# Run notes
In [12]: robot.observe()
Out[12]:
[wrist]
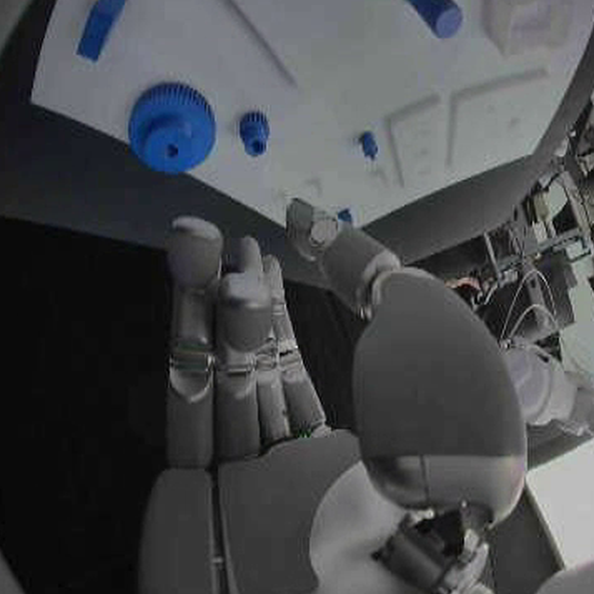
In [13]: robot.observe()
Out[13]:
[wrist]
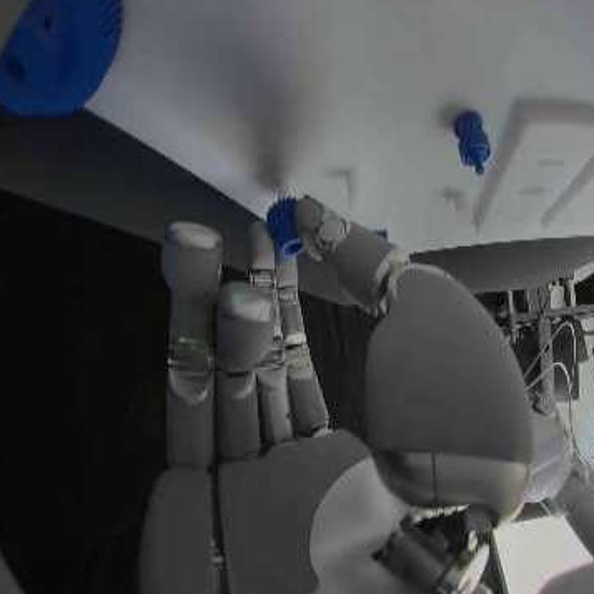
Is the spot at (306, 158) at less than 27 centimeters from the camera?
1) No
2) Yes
2
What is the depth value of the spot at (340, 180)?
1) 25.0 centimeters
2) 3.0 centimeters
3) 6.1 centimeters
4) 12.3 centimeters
4
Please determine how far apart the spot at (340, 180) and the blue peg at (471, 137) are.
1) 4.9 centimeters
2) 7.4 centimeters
2
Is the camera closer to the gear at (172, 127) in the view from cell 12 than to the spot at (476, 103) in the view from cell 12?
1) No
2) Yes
2
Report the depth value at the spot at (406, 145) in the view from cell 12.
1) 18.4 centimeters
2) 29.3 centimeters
1
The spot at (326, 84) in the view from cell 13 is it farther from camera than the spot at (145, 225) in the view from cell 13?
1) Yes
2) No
2
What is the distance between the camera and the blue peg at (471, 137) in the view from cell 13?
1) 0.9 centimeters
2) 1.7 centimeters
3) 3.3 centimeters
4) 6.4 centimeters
4
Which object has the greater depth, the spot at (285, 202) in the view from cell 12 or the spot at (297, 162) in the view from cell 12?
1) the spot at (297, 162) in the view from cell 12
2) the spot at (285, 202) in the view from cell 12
2
